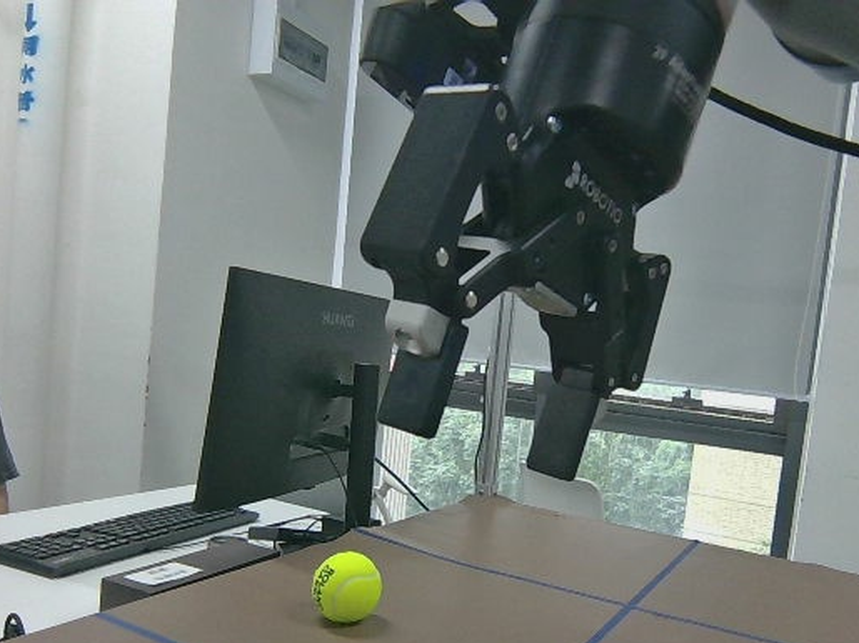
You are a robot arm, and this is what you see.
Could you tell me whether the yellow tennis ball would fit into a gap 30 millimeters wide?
No.
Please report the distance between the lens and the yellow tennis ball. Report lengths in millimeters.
Roughly 747 millimeters.
